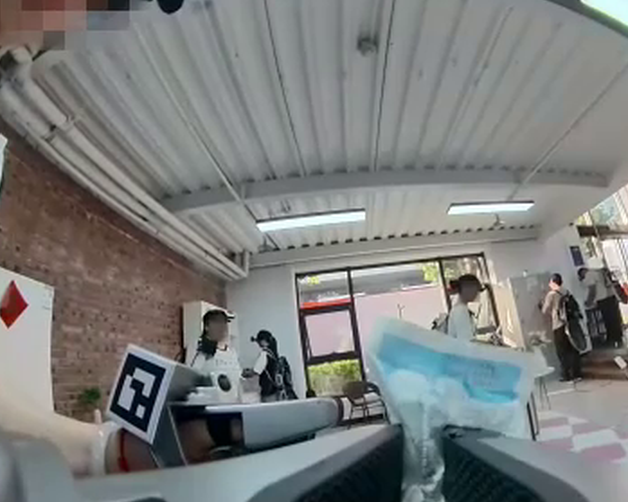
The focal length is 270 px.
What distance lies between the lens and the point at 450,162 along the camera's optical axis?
271.2 cm

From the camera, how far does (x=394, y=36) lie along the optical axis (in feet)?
5.066

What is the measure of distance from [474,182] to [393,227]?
5.272ft

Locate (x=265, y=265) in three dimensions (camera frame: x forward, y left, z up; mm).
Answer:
(4705, 804, -229)

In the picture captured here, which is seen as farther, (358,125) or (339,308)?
(339,308)

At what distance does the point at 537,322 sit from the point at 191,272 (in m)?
5.222

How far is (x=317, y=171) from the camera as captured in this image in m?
2.931

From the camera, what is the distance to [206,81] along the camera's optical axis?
75.46 inches

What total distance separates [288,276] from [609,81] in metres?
4.837

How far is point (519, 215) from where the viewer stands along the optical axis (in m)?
3.509

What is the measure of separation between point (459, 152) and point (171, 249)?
356.8cm

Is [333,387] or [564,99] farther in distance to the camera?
[333,387]

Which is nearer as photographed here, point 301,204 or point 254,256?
point 301,204

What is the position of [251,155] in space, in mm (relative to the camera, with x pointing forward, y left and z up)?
(2678, 619, 892)

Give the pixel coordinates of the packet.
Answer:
(448,366)

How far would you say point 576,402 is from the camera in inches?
66.65

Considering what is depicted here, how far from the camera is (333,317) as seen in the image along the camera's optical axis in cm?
432.8

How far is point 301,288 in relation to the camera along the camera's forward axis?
454.4 cm
